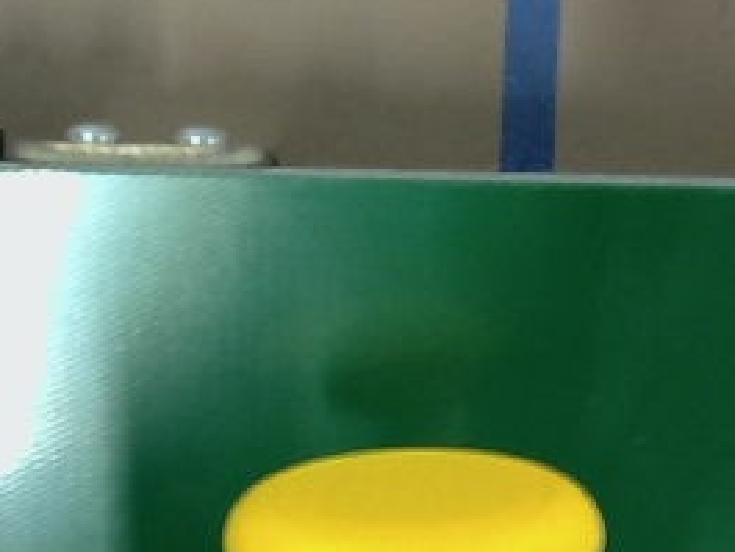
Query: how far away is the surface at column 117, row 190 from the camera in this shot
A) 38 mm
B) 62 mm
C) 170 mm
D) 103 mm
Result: C) 170 mm
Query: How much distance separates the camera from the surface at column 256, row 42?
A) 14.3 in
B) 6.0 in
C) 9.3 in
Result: C) 9.3 in
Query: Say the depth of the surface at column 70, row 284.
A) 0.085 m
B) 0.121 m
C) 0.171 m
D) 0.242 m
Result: C) 0.171 m
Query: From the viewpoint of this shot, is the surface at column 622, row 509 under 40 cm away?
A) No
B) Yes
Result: B) Yes
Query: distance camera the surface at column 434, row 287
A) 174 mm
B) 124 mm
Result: A) 174 mm
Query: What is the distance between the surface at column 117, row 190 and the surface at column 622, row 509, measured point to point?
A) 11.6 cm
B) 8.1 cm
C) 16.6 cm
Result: B) 8.1 cm
